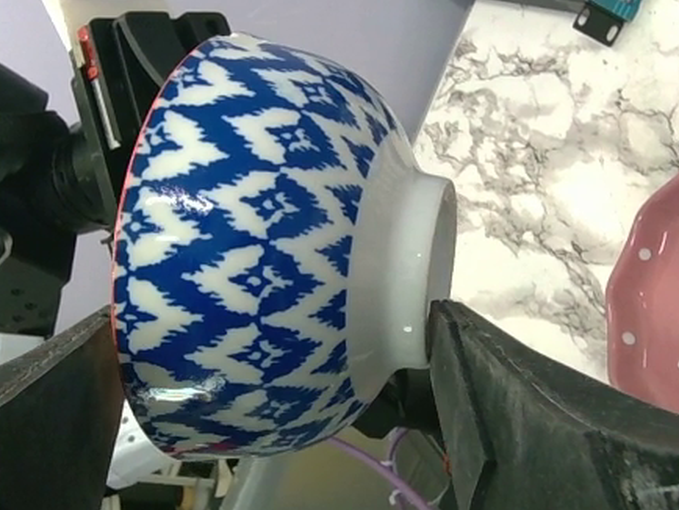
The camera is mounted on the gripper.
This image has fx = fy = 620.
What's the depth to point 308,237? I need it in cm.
about 12.1 centimetres
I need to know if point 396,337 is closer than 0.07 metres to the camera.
no
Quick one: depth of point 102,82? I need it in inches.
about 9.1 inches
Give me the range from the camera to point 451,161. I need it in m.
about 0.643 metres
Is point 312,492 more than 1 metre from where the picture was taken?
no
